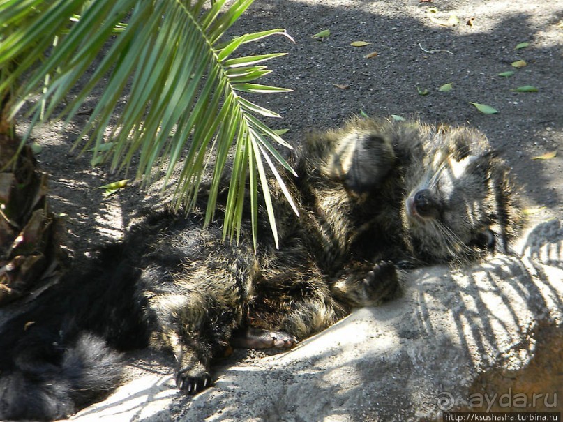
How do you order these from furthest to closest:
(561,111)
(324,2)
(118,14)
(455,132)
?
(324,2), (561,111), (455,132), (118,14)

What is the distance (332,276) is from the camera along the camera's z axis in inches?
147

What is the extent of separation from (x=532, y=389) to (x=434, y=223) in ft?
4.38

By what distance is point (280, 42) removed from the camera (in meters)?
6.36

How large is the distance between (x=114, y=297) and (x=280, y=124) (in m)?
2.56

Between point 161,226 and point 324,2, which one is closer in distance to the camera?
point 161,226

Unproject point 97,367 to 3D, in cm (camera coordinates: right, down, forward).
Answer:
(-98, 83, 299)

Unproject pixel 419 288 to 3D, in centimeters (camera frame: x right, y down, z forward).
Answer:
(81, 45, 329)

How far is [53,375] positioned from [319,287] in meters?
1.65

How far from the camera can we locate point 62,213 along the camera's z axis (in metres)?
4.30

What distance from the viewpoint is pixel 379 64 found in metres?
6.00

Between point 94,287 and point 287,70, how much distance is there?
11.3 ft

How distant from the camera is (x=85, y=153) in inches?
192

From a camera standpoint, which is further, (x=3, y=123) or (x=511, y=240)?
(x=511, y=240)

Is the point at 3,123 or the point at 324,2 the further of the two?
the point at 324,2

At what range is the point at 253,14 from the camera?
664 centimetres

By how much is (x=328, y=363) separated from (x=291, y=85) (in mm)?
3592

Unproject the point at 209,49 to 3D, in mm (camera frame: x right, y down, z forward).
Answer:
(-259, -584, 2027)

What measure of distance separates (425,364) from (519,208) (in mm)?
1747

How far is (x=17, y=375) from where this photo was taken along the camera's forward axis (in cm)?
286

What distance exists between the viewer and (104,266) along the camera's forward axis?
3.54 meters

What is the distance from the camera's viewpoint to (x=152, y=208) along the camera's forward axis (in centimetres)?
442

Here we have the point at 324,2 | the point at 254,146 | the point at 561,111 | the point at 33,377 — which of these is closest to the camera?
the point at 254,146
